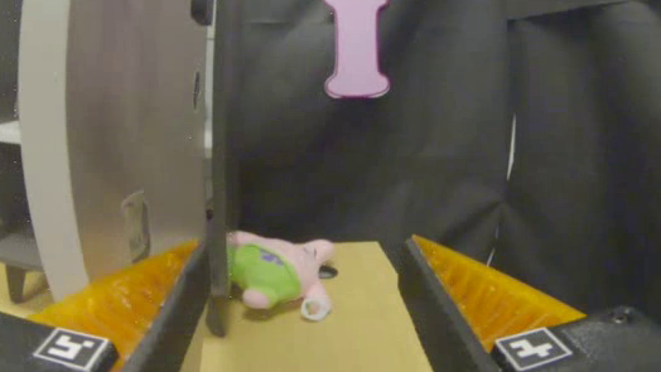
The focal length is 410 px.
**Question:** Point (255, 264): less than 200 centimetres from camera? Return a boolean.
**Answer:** True

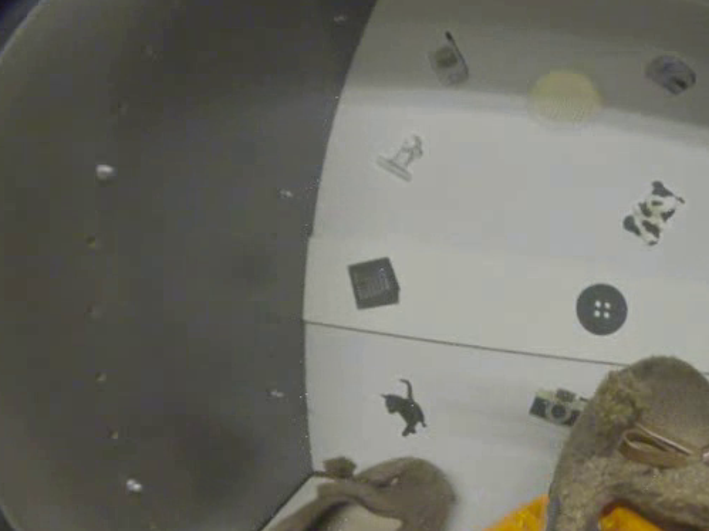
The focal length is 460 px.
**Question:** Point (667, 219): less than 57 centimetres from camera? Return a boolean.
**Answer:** True

